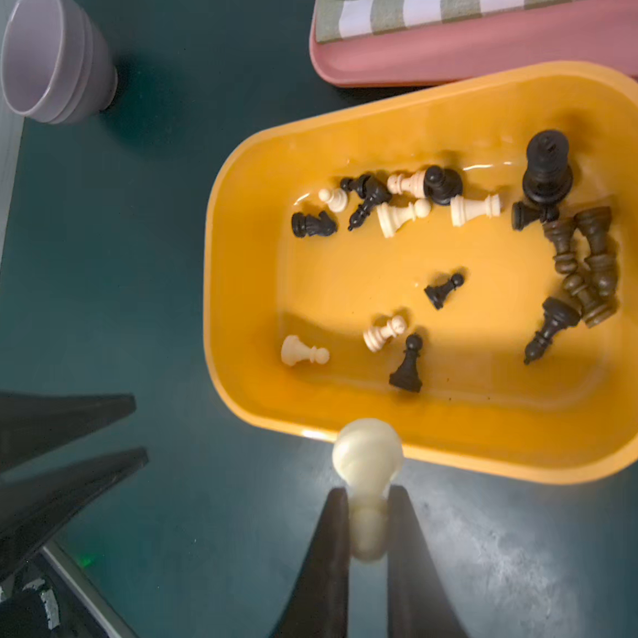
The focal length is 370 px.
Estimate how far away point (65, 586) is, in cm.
40.2
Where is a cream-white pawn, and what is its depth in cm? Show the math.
Location: (296, 352)
Edge pixels: (281, 350), (327, 350)
Apparent span = 327 - 281 = 46 px
Actual span ~ 3.3 cm
Distance = focal length * actual span / apparent span = 370 * 3.3 / 46 = 26.5 cm
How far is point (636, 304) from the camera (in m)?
0.176
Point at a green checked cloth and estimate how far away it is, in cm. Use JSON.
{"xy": [362, 5], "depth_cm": 25.2}
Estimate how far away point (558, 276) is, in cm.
21.1
